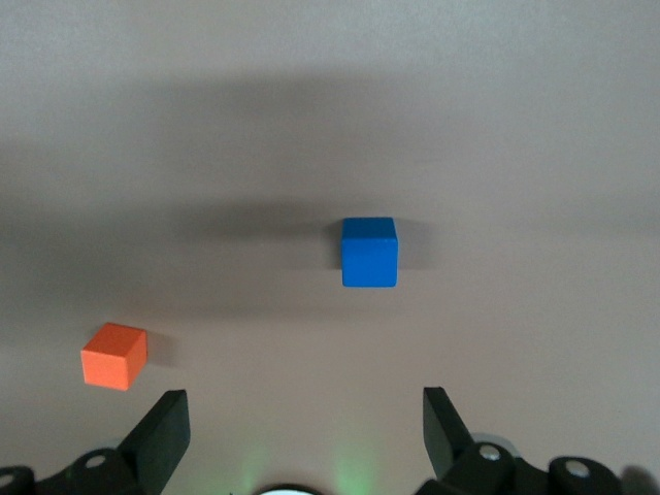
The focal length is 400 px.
In the wrist camera view, aligning the jaws with the blue block takes a move of 4.5 centimeters right and 4.3 centimeters up.
The approach-axis offset between the TCP and the blue block is 19.2 centimeters.
The orange-red cube lies ahead of the gripper tips, along the gripper axis, by 25.9 centimeters.
Lining my fingers up with the orange-red cube takes a sideways move of 22.3 centimeters left.
